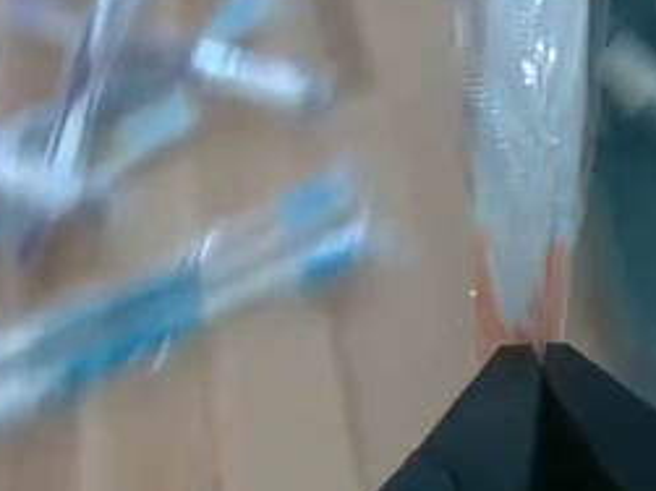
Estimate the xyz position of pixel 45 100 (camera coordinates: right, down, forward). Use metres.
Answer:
(-0.124, -0.066, 0.405)

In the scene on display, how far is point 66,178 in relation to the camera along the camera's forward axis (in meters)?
0.35

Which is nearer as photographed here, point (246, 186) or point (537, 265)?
point (537, 265)

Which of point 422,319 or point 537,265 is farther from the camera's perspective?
point 422,319

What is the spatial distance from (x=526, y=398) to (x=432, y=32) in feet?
1.16

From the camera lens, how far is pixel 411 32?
417mm

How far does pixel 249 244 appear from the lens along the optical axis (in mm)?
342

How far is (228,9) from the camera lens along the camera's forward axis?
17.12 inches

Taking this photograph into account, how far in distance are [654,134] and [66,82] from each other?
0.870 ft

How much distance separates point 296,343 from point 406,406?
0.156 feet

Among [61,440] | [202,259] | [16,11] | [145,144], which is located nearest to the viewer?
[61,440]

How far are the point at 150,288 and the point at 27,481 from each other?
0.257 feet

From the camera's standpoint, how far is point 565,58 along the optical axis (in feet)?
0.34

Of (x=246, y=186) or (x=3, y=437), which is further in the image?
(x=246, y=186)

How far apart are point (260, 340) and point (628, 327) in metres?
0.14

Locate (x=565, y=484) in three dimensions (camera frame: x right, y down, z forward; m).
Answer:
(0.024, 0.024, 0.082)

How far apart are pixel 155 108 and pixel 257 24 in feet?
0.25

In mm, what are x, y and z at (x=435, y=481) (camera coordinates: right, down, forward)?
(9, 19, 67)

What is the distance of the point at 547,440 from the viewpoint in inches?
3.29

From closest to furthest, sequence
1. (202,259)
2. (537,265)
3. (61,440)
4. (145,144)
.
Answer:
1. (537,265)
2. (61,440)
3. (202,259)
4. (145,144)

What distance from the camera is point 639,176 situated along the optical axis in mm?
337

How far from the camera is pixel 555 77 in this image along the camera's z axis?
105 mm

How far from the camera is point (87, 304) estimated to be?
33.1 cm
